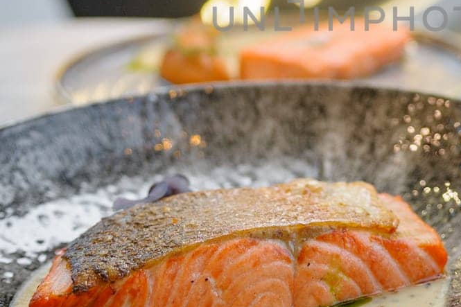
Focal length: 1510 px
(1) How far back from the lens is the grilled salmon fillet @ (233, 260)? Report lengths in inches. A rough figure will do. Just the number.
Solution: 20
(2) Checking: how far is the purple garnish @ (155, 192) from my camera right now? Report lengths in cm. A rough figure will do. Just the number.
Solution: 56
